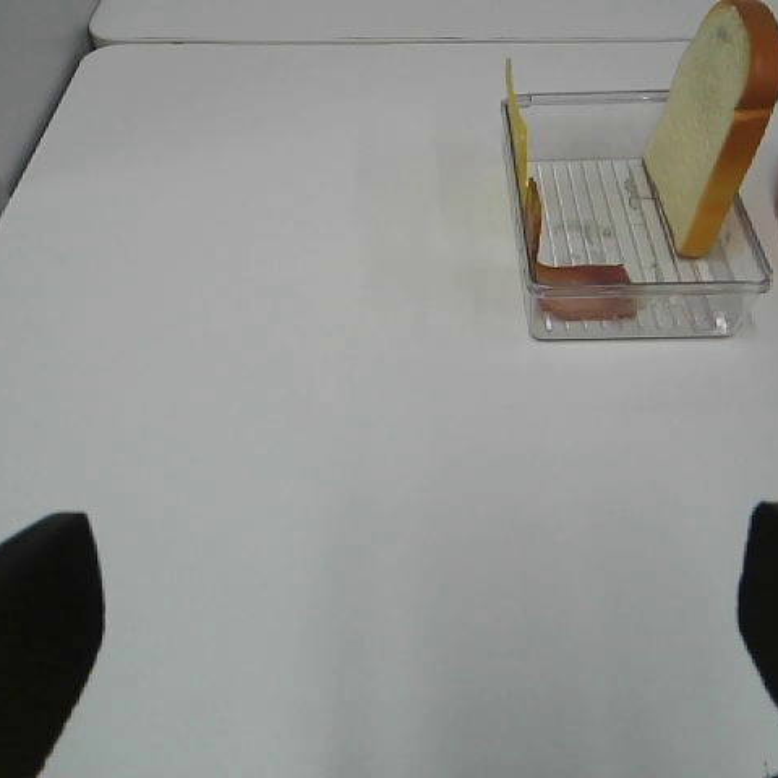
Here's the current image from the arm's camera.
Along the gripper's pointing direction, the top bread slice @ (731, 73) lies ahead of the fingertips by 37.1 centimetres.
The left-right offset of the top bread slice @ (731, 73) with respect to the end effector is 17.9 centimetres to the right.
